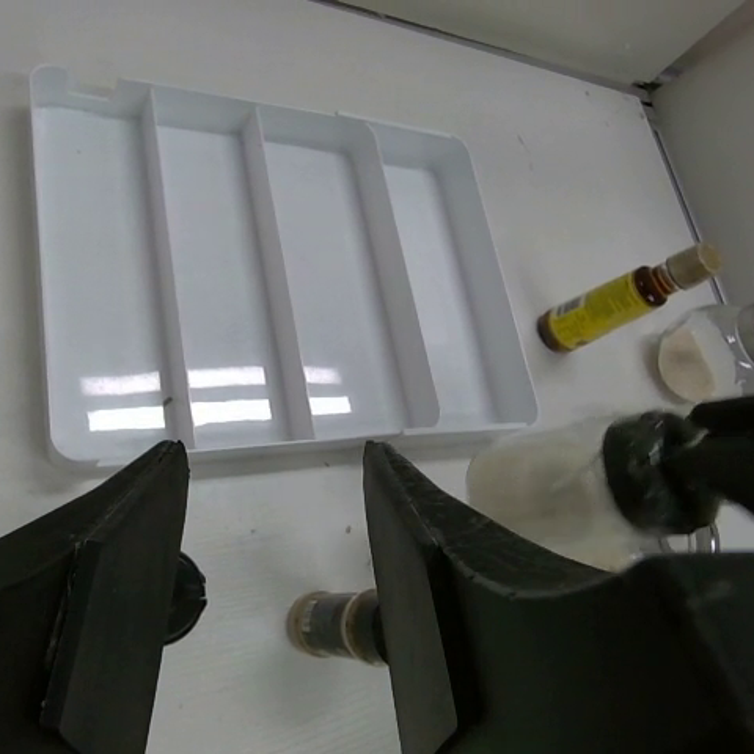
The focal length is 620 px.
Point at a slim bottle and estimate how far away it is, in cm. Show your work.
Pixel: (600, 307)
Edge pixels: (542, 340), (716, 253)
Apparent size = √((716 − 542)² + (340 − 253)²) = 195 px
Real size ≈ 15.4 cm
Depth = focal length × real size / apparent size = 620 × 15.4 / 195 = 49.0 cm
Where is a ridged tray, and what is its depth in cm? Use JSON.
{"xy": [203, 267], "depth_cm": 43.7}
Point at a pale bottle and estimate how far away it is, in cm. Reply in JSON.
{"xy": [545, 479], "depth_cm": 31.2}
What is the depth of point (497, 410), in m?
0.52
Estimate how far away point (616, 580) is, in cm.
3.8
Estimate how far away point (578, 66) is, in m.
0.78
